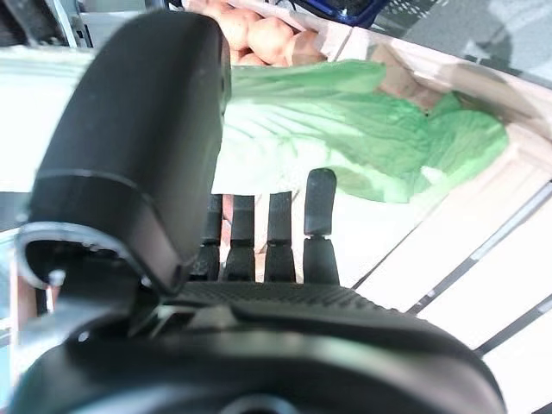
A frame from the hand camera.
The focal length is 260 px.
**Point (311, 56) or point (39, 210): which one is nearer the camera?**
point (39, 210)

**Give the depth of point (153, 154) relative to the camera. Give it in inches. A rough figure will do. Number only.**
2

**Give me the depth of point (153, 121). Give it in inches. A rough figure will do. Number only.**
2

**How far is point (153, 172) from me, looking through this camera, in inches? A rough figure will do. Number only.**
2

